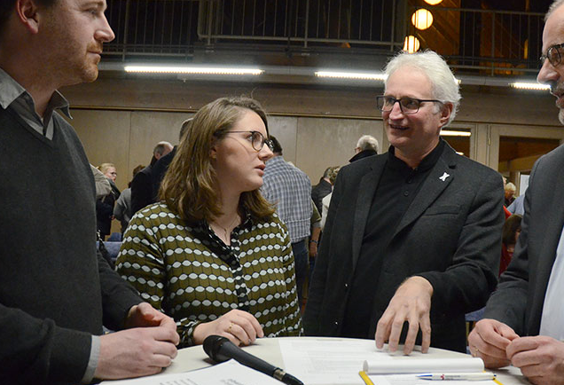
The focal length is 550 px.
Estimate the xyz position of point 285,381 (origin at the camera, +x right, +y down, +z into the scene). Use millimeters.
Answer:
(9, 398, 1154)

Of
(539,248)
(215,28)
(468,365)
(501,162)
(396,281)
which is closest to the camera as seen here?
(468,365)

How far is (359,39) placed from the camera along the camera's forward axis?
9919 mm

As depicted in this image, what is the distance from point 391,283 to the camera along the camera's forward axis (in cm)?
200

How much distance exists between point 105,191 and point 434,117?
4.15 m

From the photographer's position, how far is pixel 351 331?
6.91 ft

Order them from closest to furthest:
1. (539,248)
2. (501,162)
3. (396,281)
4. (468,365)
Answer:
(468,365)
(539,248)
(396,281)
(501,162)

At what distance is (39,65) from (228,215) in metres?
0.85

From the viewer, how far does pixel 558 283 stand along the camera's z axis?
156cm

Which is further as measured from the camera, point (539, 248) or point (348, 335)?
point (348, 335)

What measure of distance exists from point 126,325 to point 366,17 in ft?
30.8

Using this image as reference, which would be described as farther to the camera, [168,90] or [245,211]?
[168,90]

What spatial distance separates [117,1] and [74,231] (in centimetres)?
1072

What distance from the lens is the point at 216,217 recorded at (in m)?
2.01

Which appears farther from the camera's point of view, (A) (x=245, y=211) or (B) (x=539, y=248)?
(A) (x=245, y=211)

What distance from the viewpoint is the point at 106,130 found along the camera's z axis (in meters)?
10.7

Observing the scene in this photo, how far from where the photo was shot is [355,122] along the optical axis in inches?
402

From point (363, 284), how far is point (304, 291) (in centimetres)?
433

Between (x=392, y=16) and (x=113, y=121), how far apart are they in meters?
5.51

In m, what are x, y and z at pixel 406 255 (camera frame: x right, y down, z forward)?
(0.46, 0.23, 2.01)

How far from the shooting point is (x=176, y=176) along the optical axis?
6.82ft

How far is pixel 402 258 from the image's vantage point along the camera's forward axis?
202 centimetres

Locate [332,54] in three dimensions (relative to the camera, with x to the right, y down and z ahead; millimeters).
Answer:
(867, -2371, 9492)
